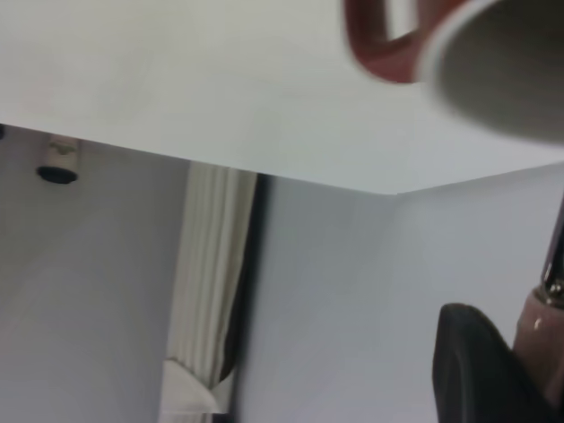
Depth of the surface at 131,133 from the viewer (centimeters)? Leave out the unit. 52.2
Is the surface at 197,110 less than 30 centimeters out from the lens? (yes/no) no
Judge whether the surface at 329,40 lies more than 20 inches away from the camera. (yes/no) no
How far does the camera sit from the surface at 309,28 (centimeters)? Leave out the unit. 28.1
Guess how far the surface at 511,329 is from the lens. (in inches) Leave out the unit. 19.4
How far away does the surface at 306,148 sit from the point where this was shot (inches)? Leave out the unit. 20.0
